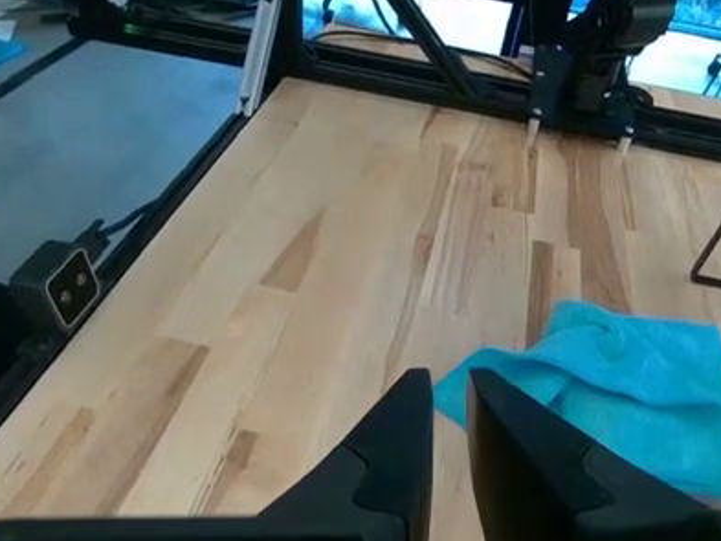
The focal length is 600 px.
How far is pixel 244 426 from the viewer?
0.384m

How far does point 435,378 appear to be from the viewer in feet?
1.385

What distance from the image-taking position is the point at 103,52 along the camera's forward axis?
282.0cm

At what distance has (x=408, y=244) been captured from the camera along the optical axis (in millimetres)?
531

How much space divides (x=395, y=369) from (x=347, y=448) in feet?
1.170

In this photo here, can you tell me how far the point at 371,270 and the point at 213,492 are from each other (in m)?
0.222

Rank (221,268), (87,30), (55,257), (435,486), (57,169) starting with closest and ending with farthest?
1. (435,486)
2. (55,257)
3. (221,268)
4. (87,30)
5. (57,169)

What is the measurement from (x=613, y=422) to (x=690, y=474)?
0.054 meters

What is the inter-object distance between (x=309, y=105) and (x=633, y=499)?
0.692 meters

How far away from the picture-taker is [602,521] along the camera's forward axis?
5.5 centimetres

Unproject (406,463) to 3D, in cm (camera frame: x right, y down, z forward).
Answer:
(0.5, 2.2, 6.8)

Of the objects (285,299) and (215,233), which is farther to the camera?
(215,233)

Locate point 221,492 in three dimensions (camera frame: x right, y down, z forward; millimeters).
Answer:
(-81, 130, 350)

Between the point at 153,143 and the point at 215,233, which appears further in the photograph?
the point at 153,143

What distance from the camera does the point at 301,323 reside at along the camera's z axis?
1.489ft

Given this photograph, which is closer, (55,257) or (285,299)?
(55,257)

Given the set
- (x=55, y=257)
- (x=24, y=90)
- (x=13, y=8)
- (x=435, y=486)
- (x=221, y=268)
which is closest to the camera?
(x=435, y=486)

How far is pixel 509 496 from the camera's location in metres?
0.077

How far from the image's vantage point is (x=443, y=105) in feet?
2.406

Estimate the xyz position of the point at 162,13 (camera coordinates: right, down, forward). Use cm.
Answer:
(-26.2, -34.1, 82.0)

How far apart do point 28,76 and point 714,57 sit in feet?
10.896

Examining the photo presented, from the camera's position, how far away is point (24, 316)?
41.4 centimetres

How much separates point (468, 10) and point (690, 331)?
828mm
